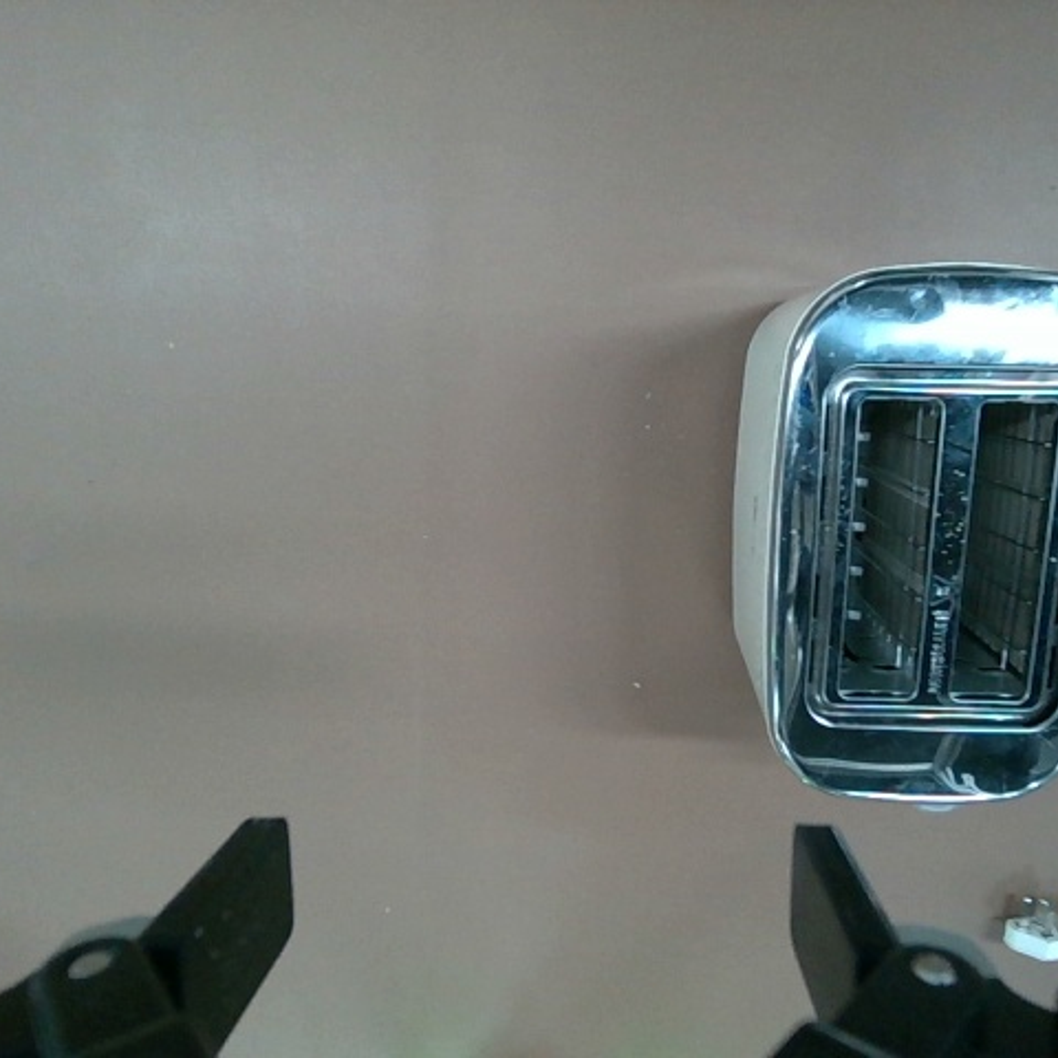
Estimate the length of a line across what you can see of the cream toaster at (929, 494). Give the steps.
Real span ~ 24.4 cm
Edges: (905, 800), (947, 266)
Apparent span = sqrt((947 - 905)**2 + (800 - 266)**2) = 536 px
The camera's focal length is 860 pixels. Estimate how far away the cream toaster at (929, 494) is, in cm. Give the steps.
Distance = focal length * real span / apparent span = 860 * 24.4 / 536 = 39.1 cm
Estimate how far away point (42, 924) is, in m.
0.64
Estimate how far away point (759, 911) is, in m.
0.62
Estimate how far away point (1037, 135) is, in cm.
51.5
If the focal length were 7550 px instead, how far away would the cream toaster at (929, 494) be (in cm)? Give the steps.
Distance = focal length * real span / apparent span = 7550 * 24.4 / 536 = 343.7 cm
